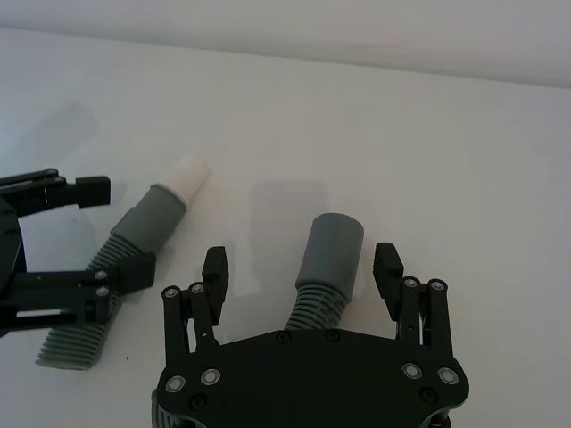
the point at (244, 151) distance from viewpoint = 9 in
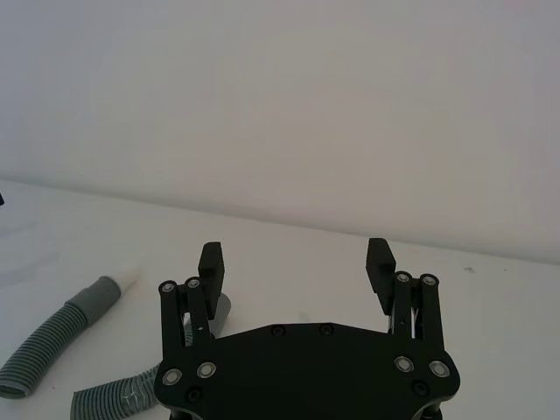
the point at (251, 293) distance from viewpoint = 13 in
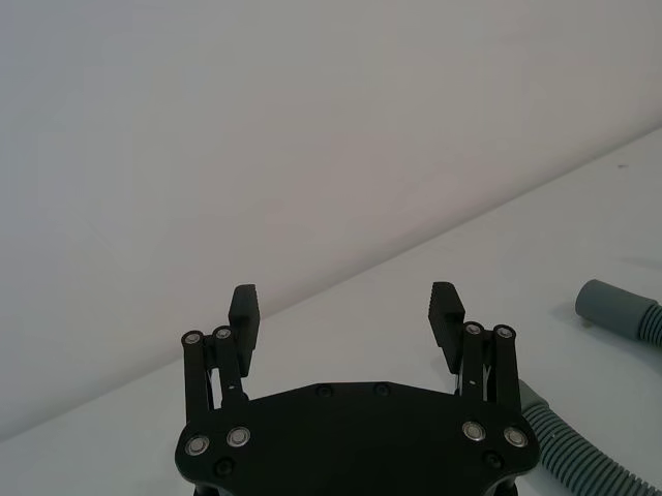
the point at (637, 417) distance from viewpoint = 9 in
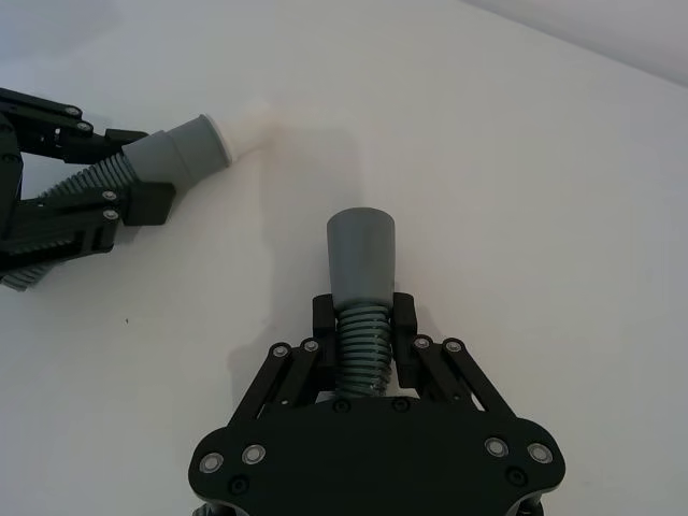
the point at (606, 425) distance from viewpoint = 7 in
